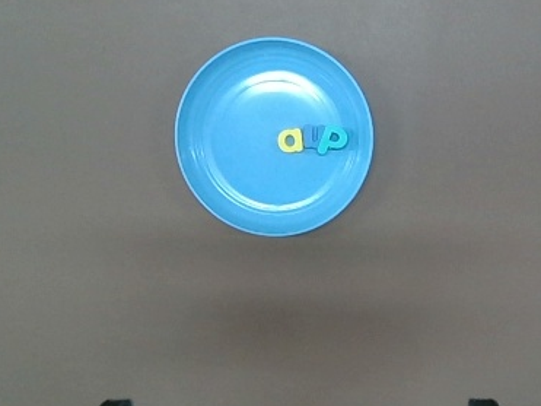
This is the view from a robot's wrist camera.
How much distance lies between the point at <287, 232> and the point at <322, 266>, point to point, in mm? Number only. 59
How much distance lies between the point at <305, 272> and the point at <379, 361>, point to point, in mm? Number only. 131
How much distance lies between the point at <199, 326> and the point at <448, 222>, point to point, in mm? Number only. 293
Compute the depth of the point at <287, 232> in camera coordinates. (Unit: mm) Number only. 583
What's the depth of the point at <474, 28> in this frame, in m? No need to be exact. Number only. 0.55
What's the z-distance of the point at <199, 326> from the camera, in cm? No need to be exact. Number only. 63
